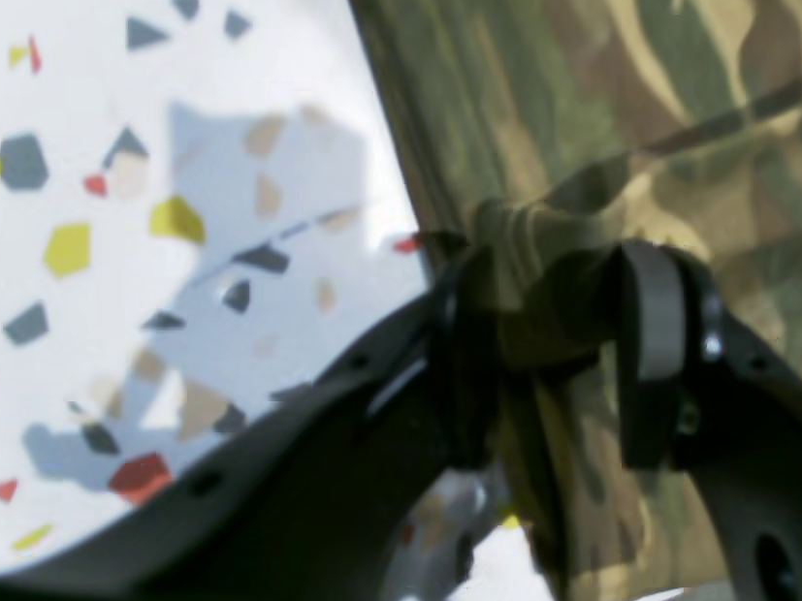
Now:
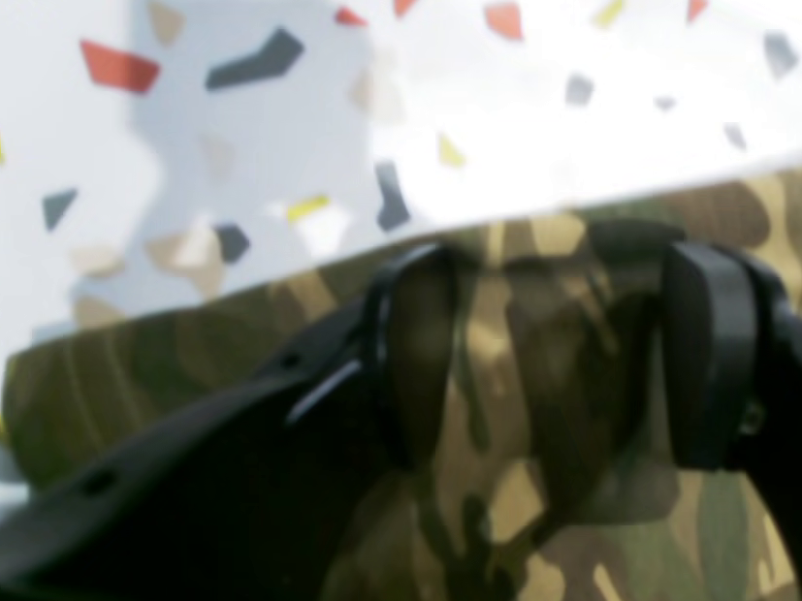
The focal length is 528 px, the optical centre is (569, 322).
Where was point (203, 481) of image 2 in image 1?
on the gripper
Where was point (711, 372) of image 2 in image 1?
on the gripper
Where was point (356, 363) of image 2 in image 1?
on the gripper
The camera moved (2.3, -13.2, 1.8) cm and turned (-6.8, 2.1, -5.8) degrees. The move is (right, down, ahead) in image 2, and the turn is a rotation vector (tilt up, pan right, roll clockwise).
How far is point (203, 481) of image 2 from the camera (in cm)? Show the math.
Same point in image 1: it moves with the camera, so can't triangulate
Depth ≈ 6.1 cm
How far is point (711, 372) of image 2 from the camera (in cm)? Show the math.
Same point in image 1: it moves with the camera, so can't triangulate
Depth ≈ 8.3 cm
